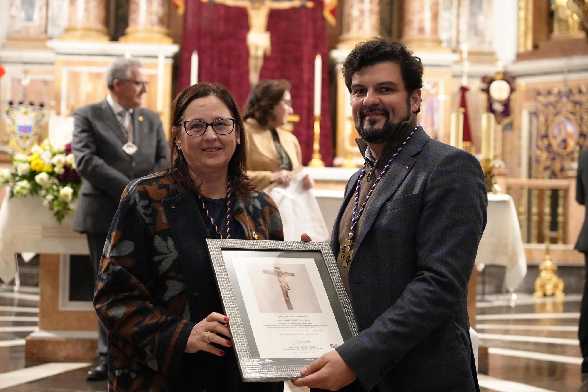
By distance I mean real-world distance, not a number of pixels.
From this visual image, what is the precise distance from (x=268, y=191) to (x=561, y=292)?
5.77m

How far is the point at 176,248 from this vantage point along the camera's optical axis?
1856mm

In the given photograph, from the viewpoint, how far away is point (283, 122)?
14.9 feet

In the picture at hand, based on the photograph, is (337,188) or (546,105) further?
(546,105)

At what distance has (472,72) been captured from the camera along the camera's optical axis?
35.0ft

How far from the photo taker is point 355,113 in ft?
6.39

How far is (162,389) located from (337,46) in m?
8.61

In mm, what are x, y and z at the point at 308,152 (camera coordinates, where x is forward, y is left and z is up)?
(9719, -211, 639)

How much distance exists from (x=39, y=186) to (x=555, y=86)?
849cm

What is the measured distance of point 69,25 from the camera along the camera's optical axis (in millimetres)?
9562

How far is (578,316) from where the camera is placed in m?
7.14

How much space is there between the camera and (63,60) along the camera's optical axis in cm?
938

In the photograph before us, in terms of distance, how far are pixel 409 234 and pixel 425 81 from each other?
27.2 ft

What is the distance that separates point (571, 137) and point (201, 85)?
946 cm

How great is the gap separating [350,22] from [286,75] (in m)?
1.26

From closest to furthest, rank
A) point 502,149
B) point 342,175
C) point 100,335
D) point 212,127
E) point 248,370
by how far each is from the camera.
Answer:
point 248,370 < point 212,127 < point 100,335 < point 342,175 < point 502,149

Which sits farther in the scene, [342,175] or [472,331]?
[342,175]

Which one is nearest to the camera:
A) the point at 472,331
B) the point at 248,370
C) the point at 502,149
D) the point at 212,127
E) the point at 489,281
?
the point at 248,370

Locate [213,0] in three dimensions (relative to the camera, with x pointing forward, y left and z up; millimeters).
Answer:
(9164, 1122, 2723)

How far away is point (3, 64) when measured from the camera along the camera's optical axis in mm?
10172

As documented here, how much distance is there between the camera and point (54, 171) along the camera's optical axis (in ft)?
15.2

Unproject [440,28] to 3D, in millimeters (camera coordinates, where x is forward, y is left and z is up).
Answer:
(10461, -2329, 2659)

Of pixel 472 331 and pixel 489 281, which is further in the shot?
pixel 489 281
